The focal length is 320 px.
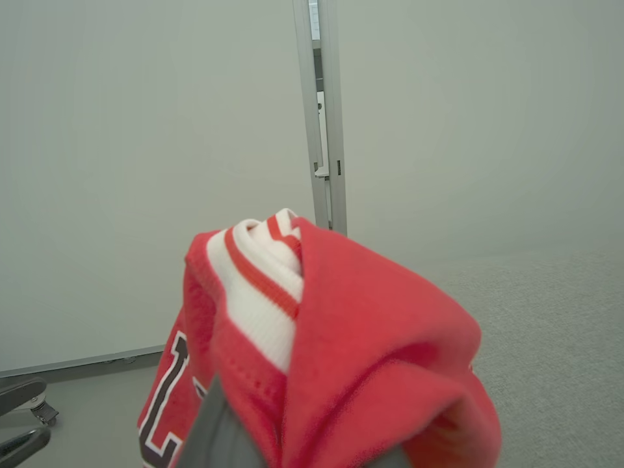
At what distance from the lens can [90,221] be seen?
26.66 inches

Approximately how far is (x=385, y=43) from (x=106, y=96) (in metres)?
0.593

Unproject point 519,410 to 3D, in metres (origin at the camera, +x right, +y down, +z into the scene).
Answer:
(0.173, 0.148, 0.277)

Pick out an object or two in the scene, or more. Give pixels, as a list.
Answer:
- clothing (359,364)

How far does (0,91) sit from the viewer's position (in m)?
0.557

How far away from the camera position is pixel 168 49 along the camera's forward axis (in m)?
0.604

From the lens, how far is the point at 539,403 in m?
0.279

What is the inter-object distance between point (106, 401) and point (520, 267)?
93.6 centimetres

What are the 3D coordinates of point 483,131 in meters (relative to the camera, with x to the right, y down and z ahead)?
(0.407, -0.244, 0.793)

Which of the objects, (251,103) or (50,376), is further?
(50,376)

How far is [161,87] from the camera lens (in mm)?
624

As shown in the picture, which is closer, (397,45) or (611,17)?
(397,45)

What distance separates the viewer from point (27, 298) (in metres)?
0.701

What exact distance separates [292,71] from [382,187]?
13.26 inches

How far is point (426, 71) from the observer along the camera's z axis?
2.371ft

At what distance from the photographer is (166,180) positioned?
686mm

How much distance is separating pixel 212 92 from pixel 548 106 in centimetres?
79.5

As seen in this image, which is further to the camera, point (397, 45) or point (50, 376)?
point (50, 376)
